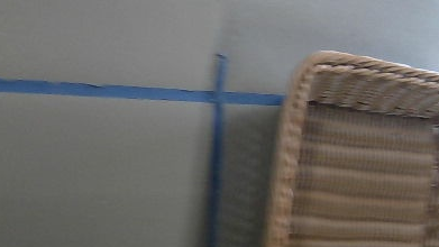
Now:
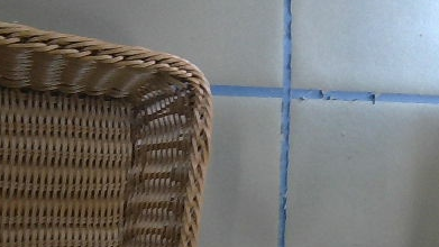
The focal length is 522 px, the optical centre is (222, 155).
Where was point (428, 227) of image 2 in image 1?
out of view
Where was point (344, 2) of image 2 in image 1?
out of view
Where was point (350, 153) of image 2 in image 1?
out of view
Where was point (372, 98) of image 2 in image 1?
out of view
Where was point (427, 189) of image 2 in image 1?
out of view
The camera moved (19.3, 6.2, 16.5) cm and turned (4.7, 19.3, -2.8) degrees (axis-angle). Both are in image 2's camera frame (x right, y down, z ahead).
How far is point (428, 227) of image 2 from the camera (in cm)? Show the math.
In image 1: out of view, so can't triangulate
Depth by eye ~ 69.1 cm
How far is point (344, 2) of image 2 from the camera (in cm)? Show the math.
In image 1: out of view, so can't triangulate
Depth by eye ~ 59.1 cm
